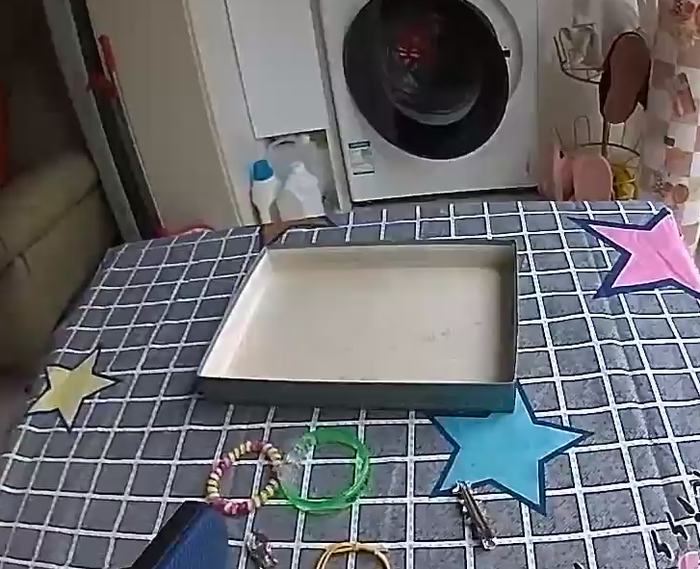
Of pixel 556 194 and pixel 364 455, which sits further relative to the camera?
pixel 556 194

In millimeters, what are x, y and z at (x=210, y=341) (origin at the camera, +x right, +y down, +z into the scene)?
(-151, 58, 624)

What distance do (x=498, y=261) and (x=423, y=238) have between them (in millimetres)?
111

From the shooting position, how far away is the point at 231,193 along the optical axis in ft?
5.09

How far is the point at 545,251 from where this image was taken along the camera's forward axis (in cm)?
63.9

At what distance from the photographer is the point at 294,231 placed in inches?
30.22

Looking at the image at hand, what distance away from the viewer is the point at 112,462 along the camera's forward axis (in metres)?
0.52

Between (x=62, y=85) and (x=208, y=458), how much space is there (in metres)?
1.48

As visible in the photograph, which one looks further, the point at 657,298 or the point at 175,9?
the point at 175,9

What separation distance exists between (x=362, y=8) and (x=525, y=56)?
46.4 cm

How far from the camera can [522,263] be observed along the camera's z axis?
24.72 inches

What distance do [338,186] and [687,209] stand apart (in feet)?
3.43

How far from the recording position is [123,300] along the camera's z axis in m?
0.72

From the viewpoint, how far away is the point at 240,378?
0.52 meters

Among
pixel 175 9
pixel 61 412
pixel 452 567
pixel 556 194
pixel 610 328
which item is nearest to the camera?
pixel 452 567

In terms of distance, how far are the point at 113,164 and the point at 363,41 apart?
74.1cm

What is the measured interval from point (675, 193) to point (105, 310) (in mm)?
1169

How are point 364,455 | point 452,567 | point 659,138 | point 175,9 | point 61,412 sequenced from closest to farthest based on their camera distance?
point 452,567
point 364,455
point 61,412
point 659,138
point 175,9

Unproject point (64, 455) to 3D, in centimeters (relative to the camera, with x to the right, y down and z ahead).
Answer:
(-29.6, 16.1, 53.2)

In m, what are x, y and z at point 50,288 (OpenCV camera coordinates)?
(-0.768, -0.006, 1.373)

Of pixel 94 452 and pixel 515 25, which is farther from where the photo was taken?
pixel 515 25

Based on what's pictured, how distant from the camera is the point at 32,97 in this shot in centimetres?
157.5

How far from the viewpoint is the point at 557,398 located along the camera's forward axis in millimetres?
474
